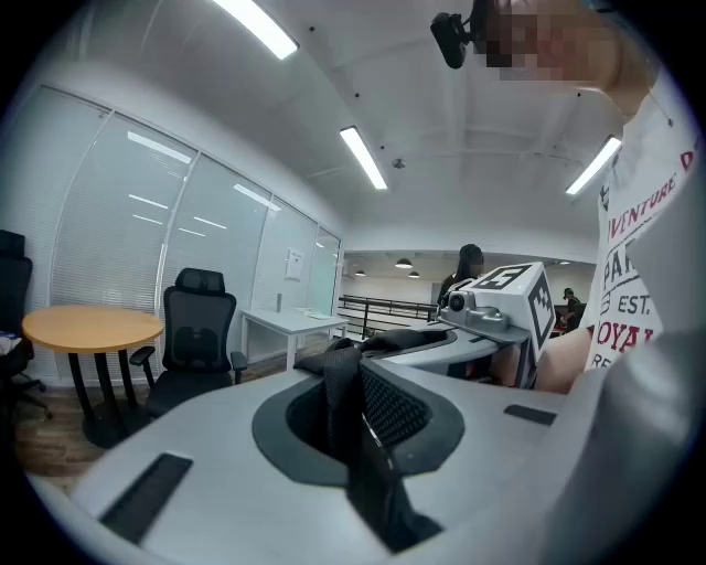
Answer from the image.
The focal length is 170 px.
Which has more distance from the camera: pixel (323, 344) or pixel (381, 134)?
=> pixel (323, 344)
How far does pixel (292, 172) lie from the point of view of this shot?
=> 2.34 metres
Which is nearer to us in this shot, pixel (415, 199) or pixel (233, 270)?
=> pixel (233, 270)
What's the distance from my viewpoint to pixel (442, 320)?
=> 0.17 metres
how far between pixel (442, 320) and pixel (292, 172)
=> 3.01 metres
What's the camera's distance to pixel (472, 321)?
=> 0.13 metres
